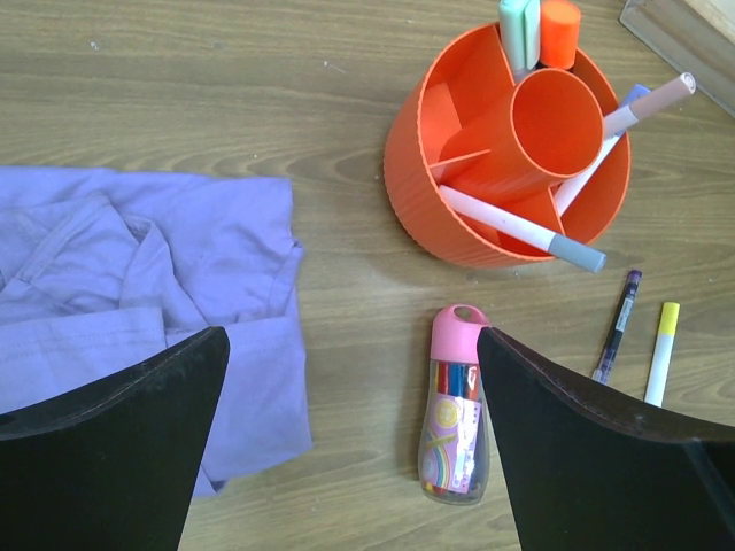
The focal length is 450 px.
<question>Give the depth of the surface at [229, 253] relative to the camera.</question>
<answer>~11 inches</answer>
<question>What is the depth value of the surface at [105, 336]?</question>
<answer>~10 inches</answer>
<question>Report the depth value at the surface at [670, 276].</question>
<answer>~16 inches</answer>
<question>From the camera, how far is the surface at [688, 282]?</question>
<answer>~17 inches</answer>
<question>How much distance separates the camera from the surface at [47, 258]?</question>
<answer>~10 inches</answer>
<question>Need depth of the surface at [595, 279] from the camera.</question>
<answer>~15 inches</answer>
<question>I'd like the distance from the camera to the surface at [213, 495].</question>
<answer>~11 inches</answer>
